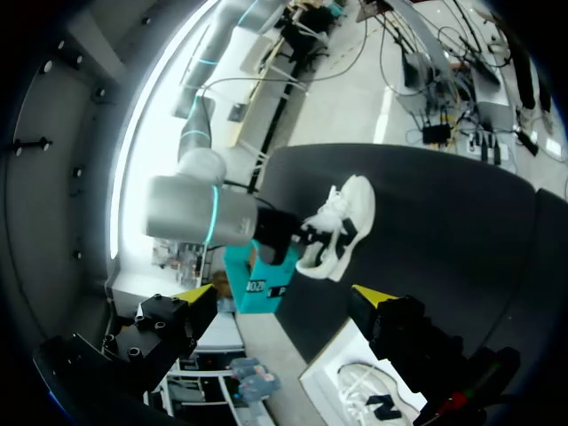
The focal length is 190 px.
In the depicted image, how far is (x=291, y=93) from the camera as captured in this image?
120.39 inches

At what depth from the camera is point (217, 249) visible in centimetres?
345.5

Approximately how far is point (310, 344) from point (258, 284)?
0.894 ft

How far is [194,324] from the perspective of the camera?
0.245ft

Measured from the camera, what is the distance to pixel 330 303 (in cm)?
48.4

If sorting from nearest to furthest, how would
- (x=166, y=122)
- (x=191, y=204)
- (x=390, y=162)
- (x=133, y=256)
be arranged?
1. (x=191, y=204)
2. (x=390, y=162)
3. (x=166, y=122)
4. (x=133, y=256)

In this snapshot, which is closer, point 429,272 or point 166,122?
point 429,272

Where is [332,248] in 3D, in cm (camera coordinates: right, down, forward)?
(11.0, 6.9, 42.3)

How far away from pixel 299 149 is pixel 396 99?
1.220 m

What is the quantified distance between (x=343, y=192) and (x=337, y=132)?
5.438 feet

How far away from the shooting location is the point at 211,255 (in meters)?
3.428

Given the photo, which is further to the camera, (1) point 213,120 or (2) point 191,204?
(1) point 213,120

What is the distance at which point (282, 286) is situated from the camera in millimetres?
665

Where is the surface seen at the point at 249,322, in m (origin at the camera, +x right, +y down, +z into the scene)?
(-0.556, 1.649, 2.609)

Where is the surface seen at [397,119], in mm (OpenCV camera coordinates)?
(921, -816, 1180)

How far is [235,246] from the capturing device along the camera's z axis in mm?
308

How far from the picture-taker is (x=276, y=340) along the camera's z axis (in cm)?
193.5

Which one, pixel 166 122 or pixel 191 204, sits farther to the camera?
pixel 166 122

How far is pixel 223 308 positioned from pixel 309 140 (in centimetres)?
319.5

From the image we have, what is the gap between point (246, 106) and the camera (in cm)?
253.6

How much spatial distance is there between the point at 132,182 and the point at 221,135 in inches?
69.78

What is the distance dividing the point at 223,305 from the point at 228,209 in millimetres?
3476

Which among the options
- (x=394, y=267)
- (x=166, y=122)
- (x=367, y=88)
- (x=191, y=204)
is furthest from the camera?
(x=166, y=122)
